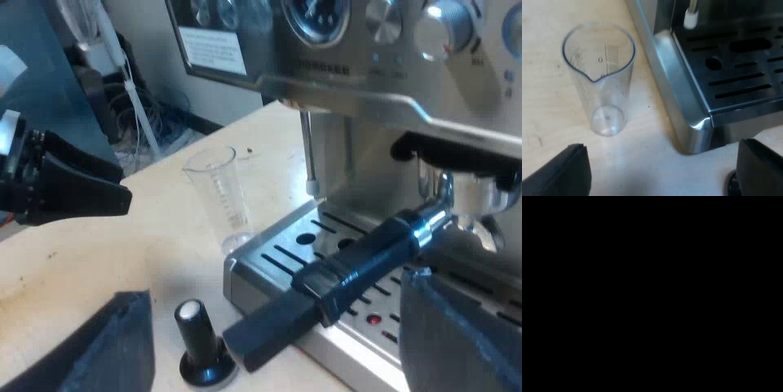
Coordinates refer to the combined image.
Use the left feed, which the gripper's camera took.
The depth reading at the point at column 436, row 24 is 182 millimeters.
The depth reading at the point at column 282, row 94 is 294 millimeters.
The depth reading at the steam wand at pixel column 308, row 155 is 457 millimeters.
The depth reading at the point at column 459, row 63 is 194 millimeters.
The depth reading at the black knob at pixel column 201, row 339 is 398 millimeters.
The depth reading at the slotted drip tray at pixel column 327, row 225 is 473 millimeters.
